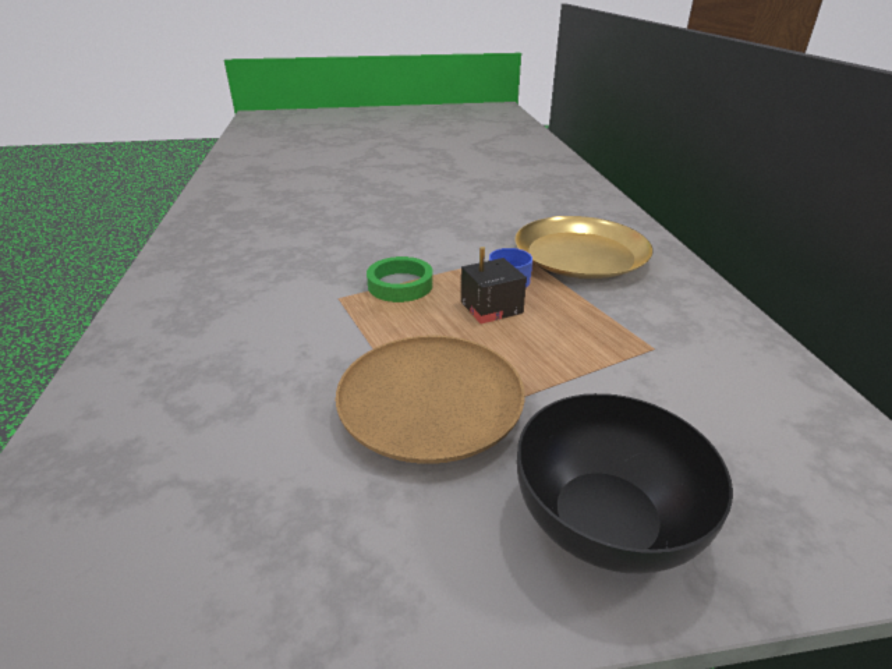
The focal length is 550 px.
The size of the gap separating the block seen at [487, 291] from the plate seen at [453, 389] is 3 in.
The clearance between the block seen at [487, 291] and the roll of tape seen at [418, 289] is 2 in.
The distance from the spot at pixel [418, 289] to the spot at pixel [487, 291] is 5 in.
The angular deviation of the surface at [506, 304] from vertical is 0 degrees.
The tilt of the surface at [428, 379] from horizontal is 0 degrees.
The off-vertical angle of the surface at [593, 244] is 90 degrees.
